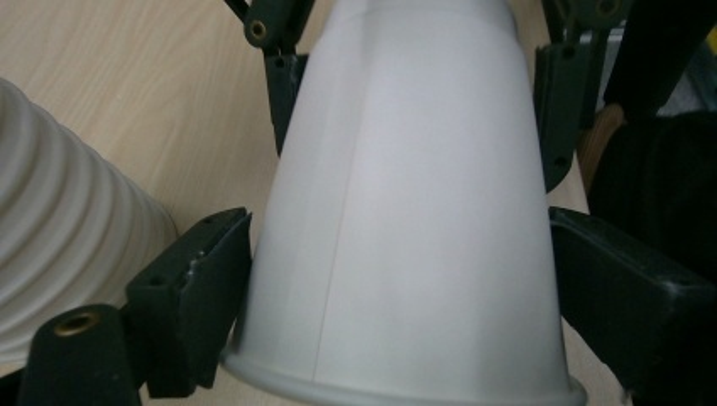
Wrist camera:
| the surface at [631, 180] camera depth | 22.1 centimetres |
| lens-to-surface at [313, 300] distance | 6.5 centimetres |
| Euclidean distance the surface at [577, 120] to the surface at [310, 254] | 7.6 centimetres |
| depth to the surface at [557, 217] | 8.1 centimetres |
| the surface at [577, 21] to the surface at [631, 180] straight line | 17.7 centimetres |
| depth at the surface at [577, 120] | 9.3 centimetres |
| camera depth of the surface at [310, 254] | 6.8 centimetres |
| range the surface at [313, 300] to the surface at [557, 217] | 5.6 centimetres |
